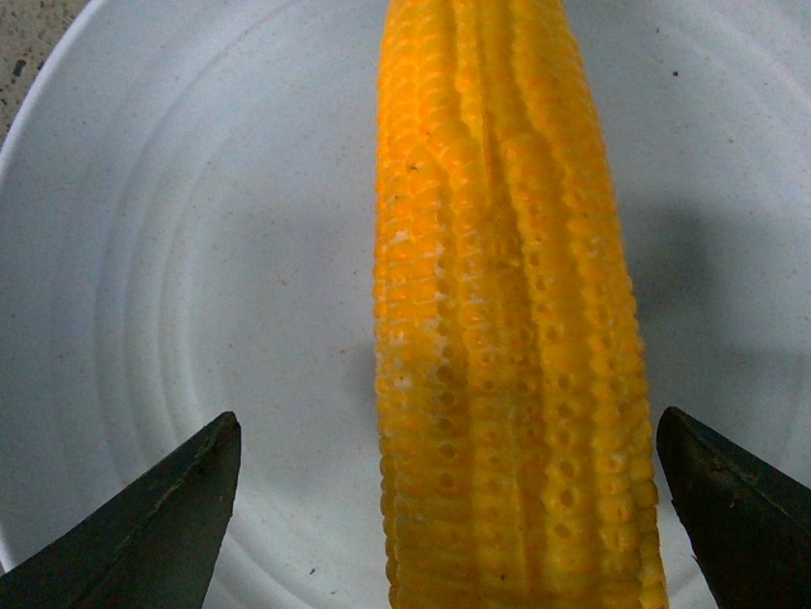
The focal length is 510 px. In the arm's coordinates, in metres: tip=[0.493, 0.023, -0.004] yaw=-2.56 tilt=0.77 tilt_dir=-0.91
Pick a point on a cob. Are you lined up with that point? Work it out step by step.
Cob: at (507, 343)
Spot straight below the gripper: (445, 423)
Gap right in the picture ≈ 0.010 m
Gap up in the picture ≈ 0.011 m
Picture right, in the arm's axes = (cos(yaw), sin(yaw)) = (cos(-2.56), sin(-2.56)) = (-0.836, -0.549)
Picture up, in the arm's axes = (-sin(yaw), cos(yaw)) = (0.549, -0.836)
Move = gap right * picture right + gap up * picture up = 0.010 * (-0.836, -0.549) + 0.011 * (0.549, -0.836) = (-0.002, -0.015) m
Target = tip + move = (0.493, 0.023) + (-0.002, -0.015) = (0.491, 0.008) m
Length of the move = sqrt((-0.002)^2 + (-0.015)^2) = 0.015 m
Lined up (within 0.02 m)? 0.015 < 0.02, so yes
